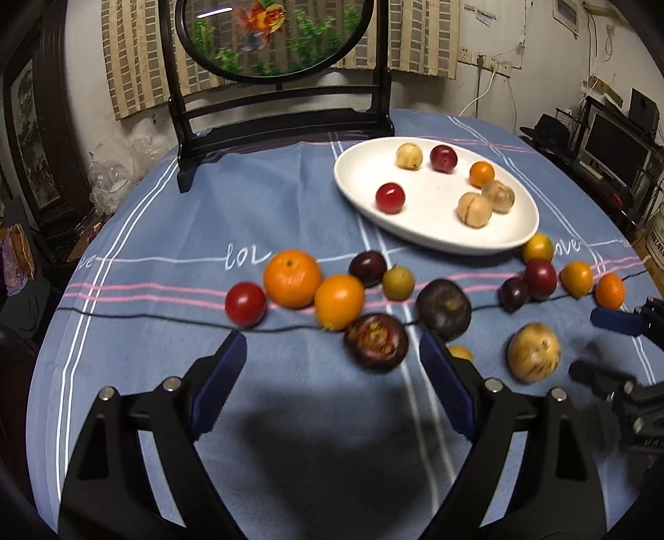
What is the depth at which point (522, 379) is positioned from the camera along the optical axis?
129mm

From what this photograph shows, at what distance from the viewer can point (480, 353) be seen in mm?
159

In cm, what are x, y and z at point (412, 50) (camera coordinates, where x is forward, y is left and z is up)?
(62.7, -28.2, 74.6)

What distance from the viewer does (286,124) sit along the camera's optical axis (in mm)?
375

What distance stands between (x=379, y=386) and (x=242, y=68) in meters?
0.436

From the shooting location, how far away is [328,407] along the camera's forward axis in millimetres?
141

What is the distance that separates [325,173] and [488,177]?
8.78 inches

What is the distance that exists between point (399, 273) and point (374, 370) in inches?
2.86

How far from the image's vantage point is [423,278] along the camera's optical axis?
20.7 centimetres

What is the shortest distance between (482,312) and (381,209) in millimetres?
140

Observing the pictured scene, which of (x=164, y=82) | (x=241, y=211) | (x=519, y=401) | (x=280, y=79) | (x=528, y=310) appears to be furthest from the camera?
(x=164, y=82)

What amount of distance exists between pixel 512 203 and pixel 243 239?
0.311m

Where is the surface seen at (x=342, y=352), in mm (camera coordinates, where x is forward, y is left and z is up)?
(166, -8, -60)

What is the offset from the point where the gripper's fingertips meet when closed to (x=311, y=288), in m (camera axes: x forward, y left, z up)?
(0.050, 0.014, 0.017)

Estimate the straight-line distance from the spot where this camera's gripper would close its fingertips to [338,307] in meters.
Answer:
0.034

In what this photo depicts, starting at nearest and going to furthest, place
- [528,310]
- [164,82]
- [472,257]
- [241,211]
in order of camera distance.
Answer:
[528,310]
[472,257]
[241,211]
[164,82]

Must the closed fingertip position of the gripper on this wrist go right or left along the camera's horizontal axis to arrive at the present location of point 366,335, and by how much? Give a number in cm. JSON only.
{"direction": "right", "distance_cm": 2.2}

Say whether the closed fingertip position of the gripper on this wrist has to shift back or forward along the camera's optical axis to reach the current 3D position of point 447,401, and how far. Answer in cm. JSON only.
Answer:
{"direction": "back", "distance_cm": 5.3}

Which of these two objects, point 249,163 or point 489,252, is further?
point 249,163

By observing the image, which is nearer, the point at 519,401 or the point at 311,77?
the point at 519,401

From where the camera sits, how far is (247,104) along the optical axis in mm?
333

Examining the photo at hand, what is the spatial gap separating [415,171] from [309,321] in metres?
0.262

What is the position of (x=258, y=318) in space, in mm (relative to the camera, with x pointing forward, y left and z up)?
(176, 53, -40)

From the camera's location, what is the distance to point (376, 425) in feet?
0.433

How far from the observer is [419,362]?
16.1 cm

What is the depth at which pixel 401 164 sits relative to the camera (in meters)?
0.322

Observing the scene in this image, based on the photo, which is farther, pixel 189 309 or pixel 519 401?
pixel 189 309
